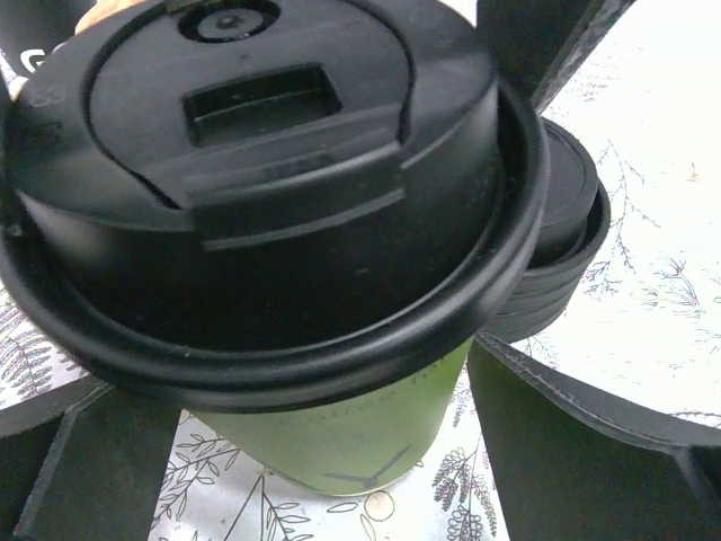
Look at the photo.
**Question:** distance from camera to pixel (433, 145), in cm? A rough figure will do.
**Answer:** 6 centimeters

**Question:** From the camera's viewpoint, is pixel (71, 165) closer in than pixel (406, 487)?
**Answer:** yes

**Question:** which is deeper pixel (314, 41) or pixel (651, 363)
**Answer:** pixel (651, 363)

**Question:** Depth-wise, which is further back, pixel (601, 220) or pixel (279, 222)?
**Answer:** pixel (601, 220)

**Question:** I'm wondering how far pixel (314, 41) is from pixel (71, 165). I need it in cm. A rough figure will do.
**Answer:** 4 centimeters

**Question:** what is distance between pixel (279, 222) and pixel (406, 487)
I need it in cm. A rough figure will do.
**Answer:** 13 centimeters

